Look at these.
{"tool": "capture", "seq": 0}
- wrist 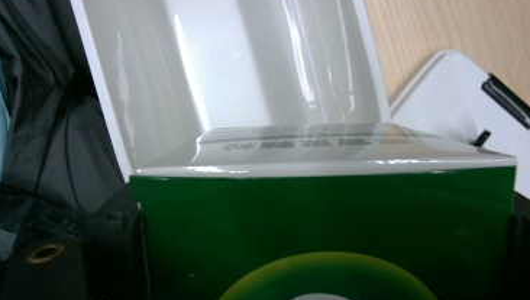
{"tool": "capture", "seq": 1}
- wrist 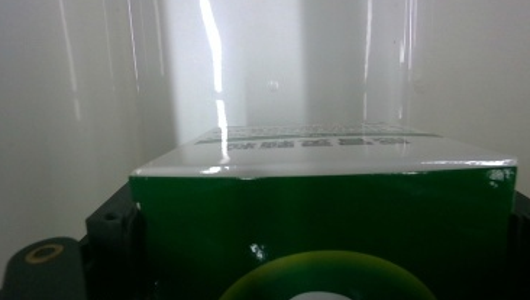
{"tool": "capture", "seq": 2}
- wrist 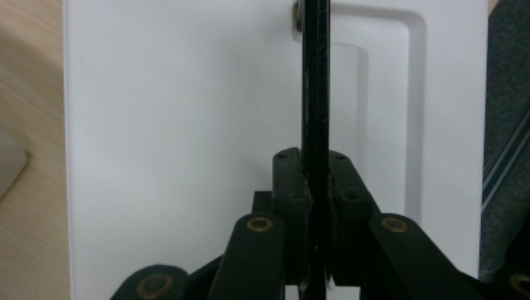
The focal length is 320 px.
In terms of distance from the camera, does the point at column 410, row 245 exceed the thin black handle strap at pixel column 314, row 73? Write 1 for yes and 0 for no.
0

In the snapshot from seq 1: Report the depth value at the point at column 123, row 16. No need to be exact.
0.17 m

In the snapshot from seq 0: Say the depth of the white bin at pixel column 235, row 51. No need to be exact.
0.33 m

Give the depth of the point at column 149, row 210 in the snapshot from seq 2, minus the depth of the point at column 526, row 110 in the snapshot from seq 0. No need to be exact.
-0.11 m

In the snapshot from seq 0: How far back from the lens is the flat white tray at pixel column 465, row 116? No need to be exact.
0.31 m

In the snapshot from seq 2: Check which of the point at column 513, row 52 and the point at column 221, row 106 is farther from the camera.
The point at column 513, row 52

